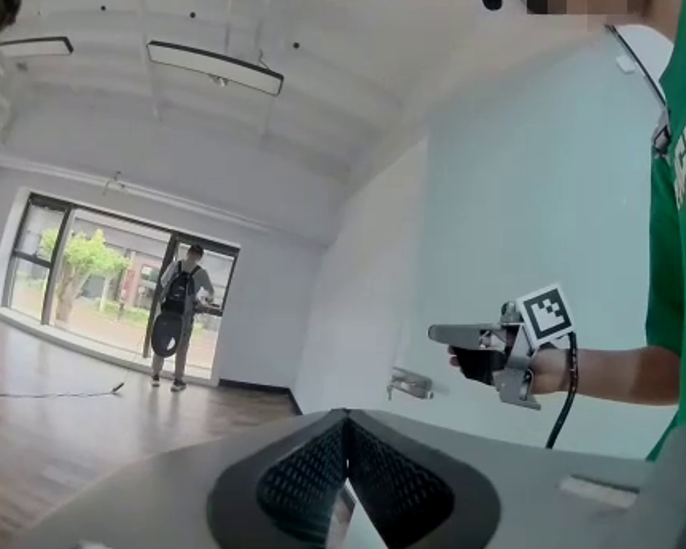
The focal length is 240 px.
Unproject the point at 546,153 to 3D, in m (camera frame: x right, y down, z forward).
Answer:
(0.802, -0.498, 0.732)

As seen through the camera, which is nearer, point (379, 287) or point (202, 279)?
point (379, 287)

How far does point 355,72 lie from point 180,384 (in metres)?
3.813

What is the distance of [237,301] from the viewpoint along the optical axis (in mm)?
2948

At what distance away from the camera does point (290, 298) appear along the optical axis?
10.386 feet

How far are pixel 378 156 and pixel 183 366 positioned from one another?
3.272 m

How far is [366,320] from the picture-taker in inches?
71.87

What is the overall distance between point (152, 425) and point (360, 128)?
3.684m

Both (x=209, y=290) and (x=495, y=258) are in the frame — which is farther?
(x=209, y=290)

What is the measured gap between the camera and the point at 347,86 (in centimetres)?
215.8

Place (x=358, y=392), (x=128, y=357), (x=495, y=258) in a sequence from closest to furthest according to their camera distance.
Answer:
1. (x=495, y=258)
2. (x=358, y=392)
3. (x=128, y=357)

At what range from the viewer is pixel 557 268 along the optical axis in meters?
0.646

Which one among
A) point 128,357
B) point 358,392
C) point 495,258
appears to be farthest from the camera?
point 128,357

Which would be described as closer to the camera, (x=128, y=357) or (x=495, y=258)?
(x=495, y=258)

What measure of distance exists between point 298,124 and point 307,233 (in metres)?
1.390

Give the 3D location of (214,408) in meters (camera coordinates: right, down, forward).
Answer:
(-1.362, 1.382, 2.118)

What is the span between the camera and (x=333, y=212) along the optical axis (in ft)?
10.699

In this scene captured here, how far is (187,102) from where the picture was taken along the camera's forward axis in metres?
2.462

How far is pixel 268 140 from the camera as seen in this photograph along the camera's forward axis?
9.975ft

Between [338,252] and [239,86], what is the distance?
2273 millimetres

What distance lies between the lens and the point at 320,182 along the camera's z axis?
3.262 m

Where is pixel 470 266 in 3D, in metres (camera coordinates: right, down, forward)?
(0.560, -0.041, 0.983)

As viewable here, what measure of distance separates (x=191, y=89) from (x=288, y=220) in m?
2.094
